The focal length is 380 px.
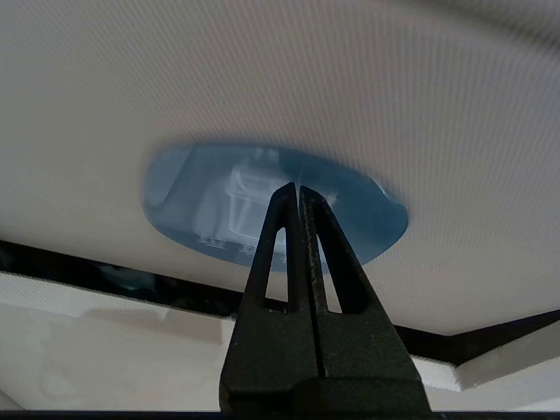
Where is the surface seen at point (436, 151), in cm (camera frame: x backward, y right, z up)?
(-10.3, 4.1, 1.5)

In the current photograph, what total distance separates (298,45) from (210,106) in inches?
1.17

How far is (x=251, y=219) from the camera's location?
140mm

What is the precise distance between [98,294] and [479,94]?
7.65 inches

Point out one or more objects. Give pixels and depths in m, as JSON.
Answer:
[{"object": "blue-grey oval sticker", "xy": [182, 192], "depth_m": 0.130}]

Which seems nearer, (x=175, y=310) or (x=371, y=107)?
(x=371, y=107)

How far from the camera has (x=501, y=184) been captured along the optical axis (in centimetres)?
11.6

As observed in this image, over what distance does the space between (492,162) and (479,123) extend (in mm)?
17

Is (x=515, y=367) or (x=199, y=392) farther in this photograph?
(x=199, y=392)

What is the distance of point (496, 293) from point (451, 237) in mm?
59

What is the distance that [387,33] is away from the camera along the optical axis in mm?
77

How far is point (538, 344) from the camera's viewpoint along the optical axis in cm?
19.9

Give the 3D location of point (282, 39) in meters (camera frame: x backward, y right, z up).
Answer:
(-0.081, 0.000, 0.036)

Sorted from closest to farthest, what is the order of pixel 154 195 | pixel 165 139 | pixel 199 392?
pixel 165 139 → pixel 154 195 → pixel 199 392

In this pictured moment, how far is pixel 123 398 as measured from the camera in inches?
13.82

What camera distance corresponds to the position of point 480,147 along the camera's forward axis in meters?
0.104

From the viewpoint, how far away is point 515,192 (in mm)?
119

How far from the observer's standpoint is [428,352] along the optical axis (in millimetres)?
238
